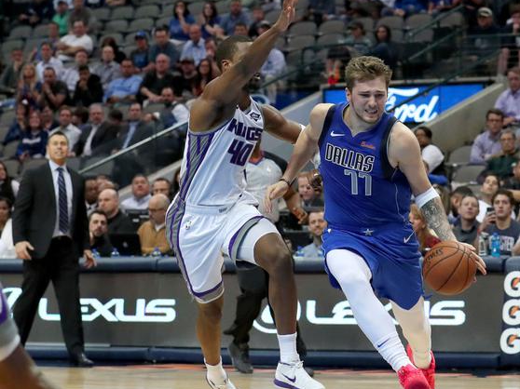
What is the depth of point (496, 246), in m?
11.094
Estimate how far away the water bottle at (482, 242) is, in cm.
1115.6
